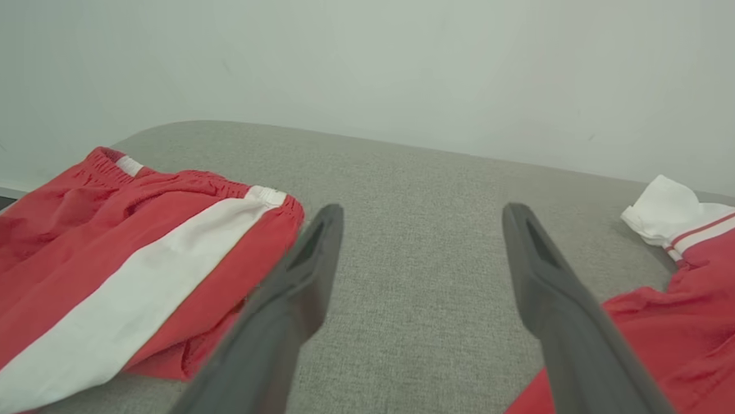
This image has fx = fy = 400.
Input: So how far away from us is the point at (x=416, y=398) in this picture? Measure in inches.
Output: 7.9 in
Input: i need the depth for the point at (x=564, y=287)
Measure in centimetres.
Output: 7.3 cm
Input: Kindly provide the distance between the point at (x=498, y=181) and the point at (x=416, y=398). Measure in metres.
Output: 0.261 m
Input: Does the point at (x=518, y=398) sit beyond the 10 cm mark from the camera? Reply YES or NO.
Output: YES
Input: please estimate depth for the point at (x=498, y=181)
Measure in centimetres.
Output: 40.0 cm
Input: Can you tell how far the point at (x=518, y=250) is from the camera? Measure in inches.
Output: 3.5 in
